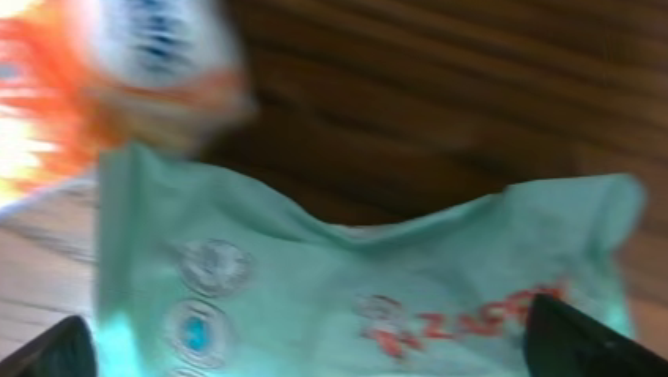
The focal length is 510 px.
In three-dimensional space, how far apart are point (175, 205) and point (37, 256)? About 4.5 centimeters
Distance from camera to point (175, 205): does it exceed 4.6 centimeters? Yes
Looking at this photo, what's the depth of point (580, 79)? About 12.6 centimeters
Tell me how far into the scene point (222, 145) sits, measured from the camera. About 12.2 centimeters
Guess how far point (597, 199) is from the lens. About 12.8 centimeters
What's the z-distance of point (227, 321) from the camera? About 11.0 centimeters
